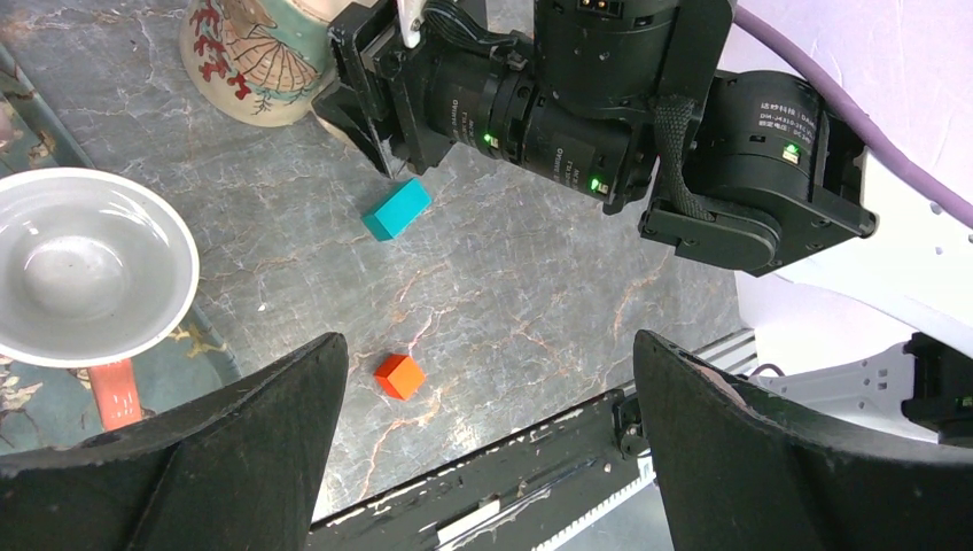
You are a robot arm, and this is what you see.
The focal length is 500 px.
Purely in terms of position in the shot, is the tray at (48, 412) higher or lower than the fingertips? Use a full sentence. In the shot, the tray at (48, 412) appears lower than the fingertips.
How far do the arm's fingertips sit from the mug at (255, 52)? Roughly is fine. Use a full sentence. From the end effector fingertips to the mug at (255, 52) it is 9 in.
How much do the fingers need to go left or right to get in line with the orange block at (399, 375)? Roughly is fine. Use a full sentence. Centering the tool tip on the orange block at (399, 375) calls for a sideways translation of 3 in to the left.
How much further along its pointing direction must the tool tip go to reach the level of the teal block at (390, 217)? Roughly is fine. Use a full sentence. Along the gripper's pointing direction, the teal block at (390, 217) lies ahead of the fingertips by 8 in.
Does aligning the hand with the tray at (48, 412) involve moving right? no
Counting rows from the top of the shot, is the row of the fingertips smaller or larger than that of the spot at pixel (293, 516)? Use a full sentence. The row number is smaller for the fingertips.
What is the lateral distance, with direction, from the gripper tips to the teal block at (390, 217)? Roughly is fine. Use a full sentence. Seen from the wrist camera, the teal block at (390, 217) is offset from the fingertips by 3 in to the left.
